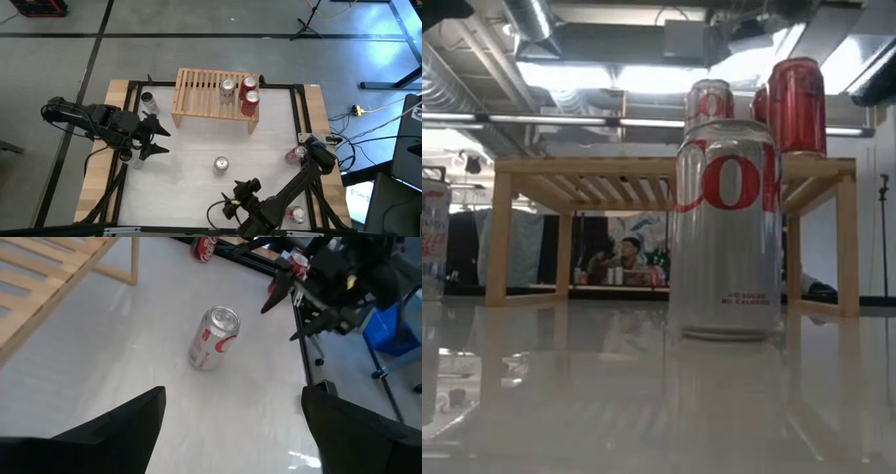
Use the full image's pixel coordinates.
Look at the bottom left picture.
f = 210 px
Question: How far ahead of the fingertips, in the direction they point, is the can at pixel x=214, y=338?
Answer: 23.7 cm

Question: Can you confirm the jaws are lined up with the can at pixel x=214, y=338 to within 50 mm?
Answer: yes

